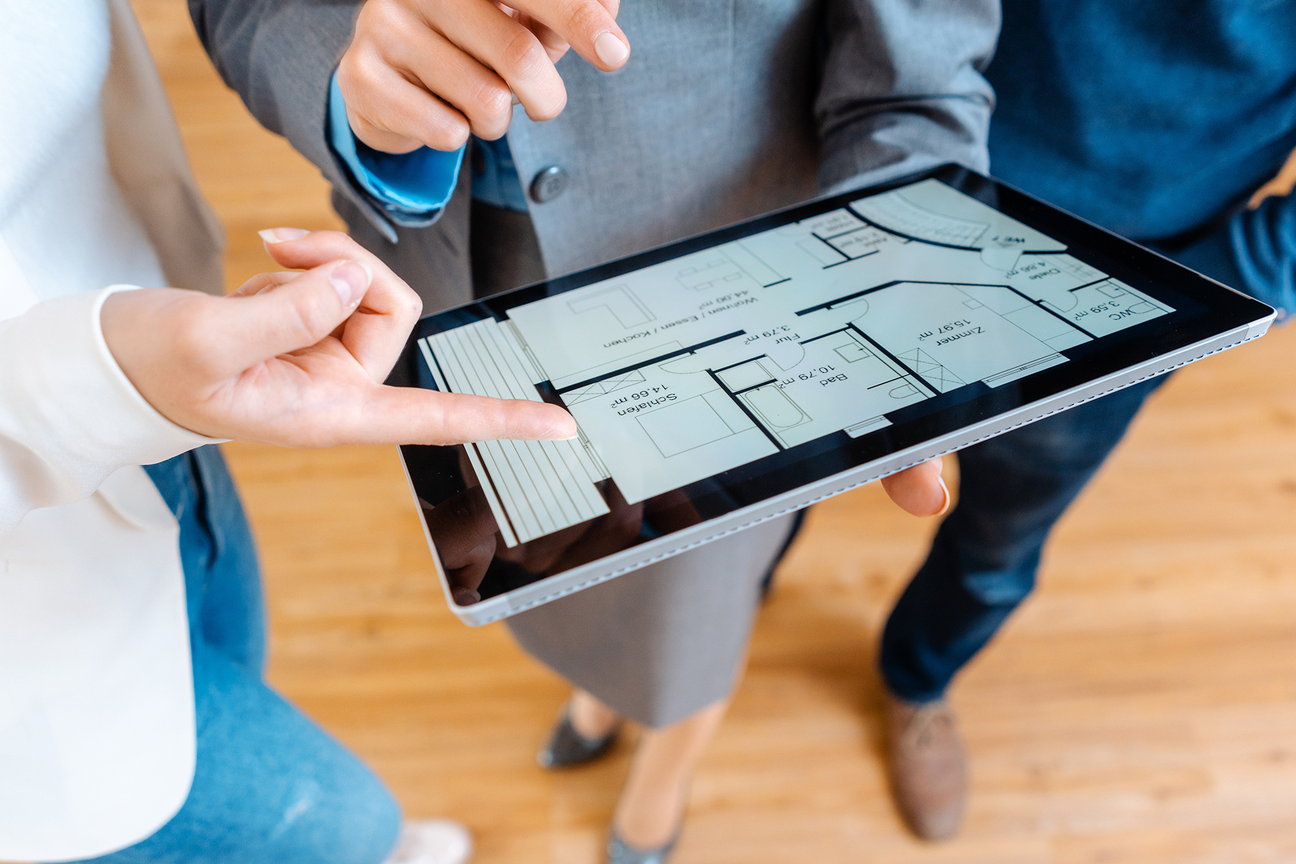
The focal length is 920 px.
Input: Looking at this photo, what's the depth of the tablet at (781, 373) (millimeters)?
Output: 314 mm.
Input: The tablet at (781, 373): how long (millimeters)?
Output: 300 mm.
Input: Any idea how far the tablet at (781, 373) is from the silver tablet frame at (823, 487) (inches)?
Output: 1.9 in.
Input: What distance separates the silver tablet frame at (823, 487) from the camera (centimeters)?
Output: 28.3 cm.
